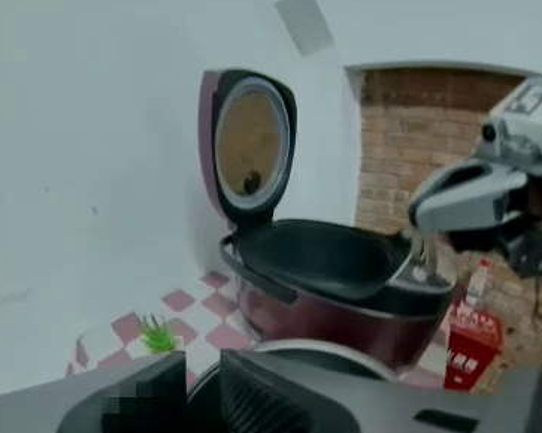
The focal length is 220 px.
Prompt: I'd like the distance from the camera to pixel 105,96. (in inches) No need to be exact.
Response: 13in

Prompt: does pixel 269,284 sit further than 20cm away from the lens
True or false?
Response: true

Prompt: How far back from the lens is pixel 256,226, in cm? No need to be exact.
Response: 46cm

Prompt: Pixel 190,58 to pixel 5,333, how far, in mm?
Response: 710mm

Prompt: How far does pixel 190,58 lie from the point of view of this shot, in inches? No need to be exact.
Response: 18in

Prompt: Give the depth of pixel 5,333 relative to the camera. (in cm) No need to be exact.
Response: 18cm

